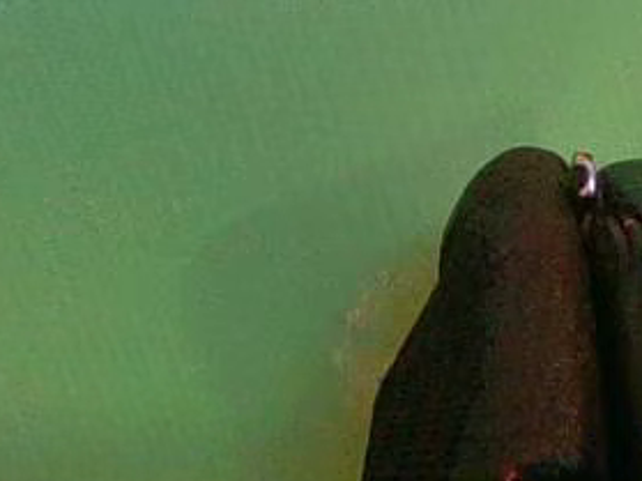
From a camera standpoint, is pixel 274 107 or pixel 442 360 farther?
pixel 274 107

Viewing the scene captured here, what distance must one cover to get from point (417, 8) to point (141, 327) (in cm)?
4.9

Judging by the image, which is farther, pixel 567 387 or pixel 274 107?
pixel 274 107

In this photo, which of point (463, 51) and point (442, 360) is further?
point (463, 51)

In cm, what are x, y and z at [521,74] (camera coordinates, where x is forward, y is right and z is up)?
(12.0, 2.6, 2.2)

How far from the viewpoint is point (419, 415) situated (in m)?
0.068

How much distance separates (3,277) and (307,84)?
0.037 m

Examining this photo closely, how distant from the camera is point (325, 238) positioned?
0.110 metres

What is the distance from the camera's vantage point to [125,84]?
101mm

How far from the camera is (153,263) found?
10.4 centimetres

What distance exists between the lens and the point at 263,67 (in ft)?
0.348

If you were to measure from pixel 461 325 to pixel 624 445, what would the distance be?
14mm

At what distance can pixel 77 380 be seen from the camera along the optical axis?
10.2 cm

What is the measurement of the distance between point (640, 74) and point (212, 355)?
2.79 inches

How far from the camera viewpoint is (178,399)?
106 mm

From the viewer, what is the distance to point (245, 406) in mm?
108

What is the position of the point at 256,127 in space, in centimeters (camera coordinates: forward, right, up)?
(10.6, -0.7, 1.3)

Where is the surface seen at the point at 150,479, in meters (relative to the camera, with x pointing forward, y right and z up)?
(0.106, -0.017, -0.025)

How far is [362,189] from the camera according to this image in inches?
4.39

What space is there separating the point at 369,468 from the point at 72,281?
4.5 cm
